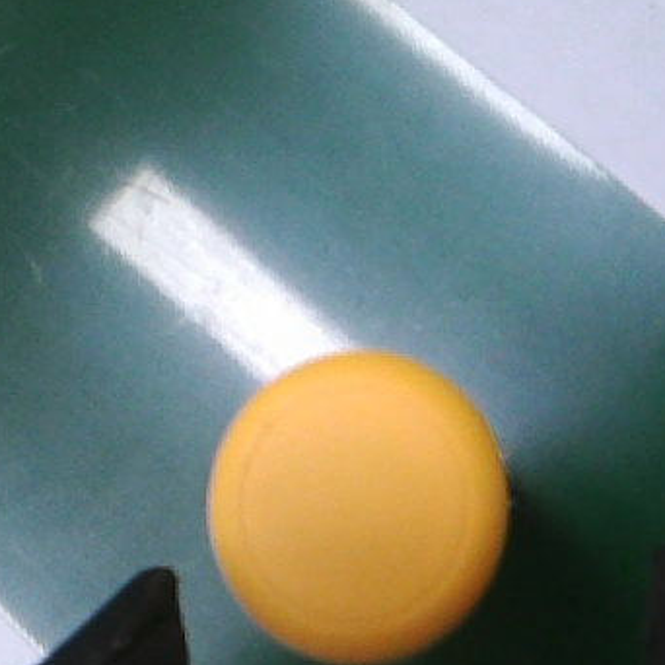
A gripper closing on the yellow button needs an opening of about 3.9 cm.
